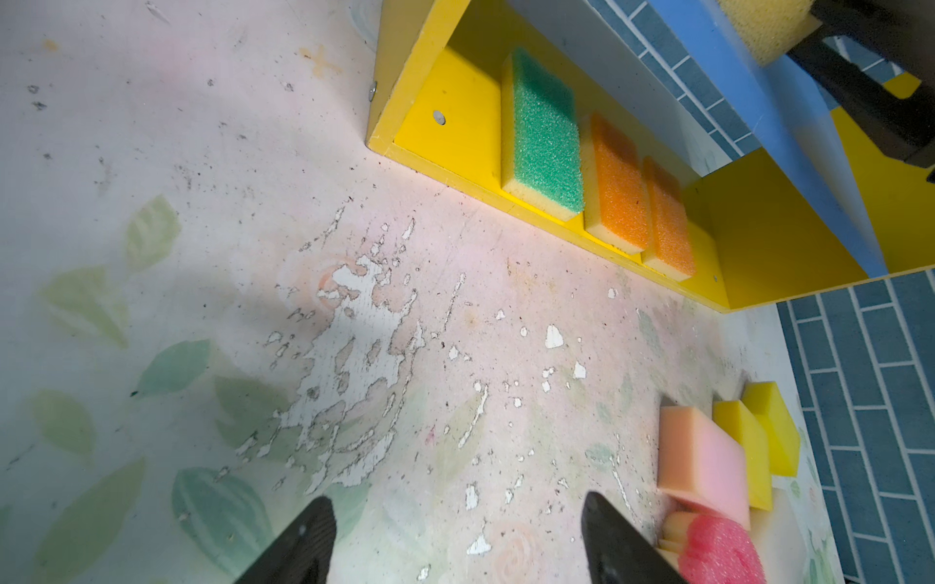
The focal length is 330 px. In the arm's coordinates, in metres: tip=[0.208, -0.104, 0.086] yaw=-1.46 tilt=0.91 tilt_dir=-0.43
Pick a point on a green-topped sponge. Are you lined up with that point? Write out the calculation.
Green-topped sponge: pixel (540, 126)
Spot straight below the gripper: (357, 473)
Error right in the picture: about 0.109 m
Error up in the picture: about 0.222 m
Picture right, in the arm's axes = (cos(yaw), sin(yaw)) = (cos(-1.46), sin(-1.46)) = (0.111, -0.994)
Picture up, in the arm's axes = (-sin(yaw), cos(yaw)) = (0.994, 0.111)
Move = error right * picture right + error up * picture up = 0.109 * (0.111, -0.994) + 0.222 * (0.994, 0.111) = (0.233, -0.084) m
Target = tip + move = (0.208, -0.104) + (0.233, -0.084) = (0.441, -0.188) m
Length of the move = sqrt(0.233^2 + (-0.084)^2) = 0.248 m
Lined up (within 0.02 m)? 0.248 >= 0.02, so no
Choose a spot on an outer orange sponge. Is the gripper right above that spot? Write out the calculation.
Outer orange sponge: pixel (667, 256)
Spot straight below the gripper: (357, 473)
Error right in the picture: about 0.284 m
Error up in the picture: about 0.168 m
Picture right, in the arm's axes = (cos(yaw), sin(yaw)) = (cos(-1.46), sin(-1.46)) = (0.111, -0.994)
Picture up, in the arm's axes = (-sin(yaw), cos(yaw)) = (0.994, 0.111)
Move = error right * picture right + error up * picture up = 0.284 * (0.111, -0.994) + 0.168 * (0.994, 0.111) = (0.199, -0.264) m
Target = tip + move = (0.208, -0.104) + (0.199, -0.264) = (0.407, -0.368) m
Length of the move = sqrt(0.199^2 + (-0.264)^2) = 0.331 m
Lined up (within 0.02 m)? 0.331 >= 0.02, so no
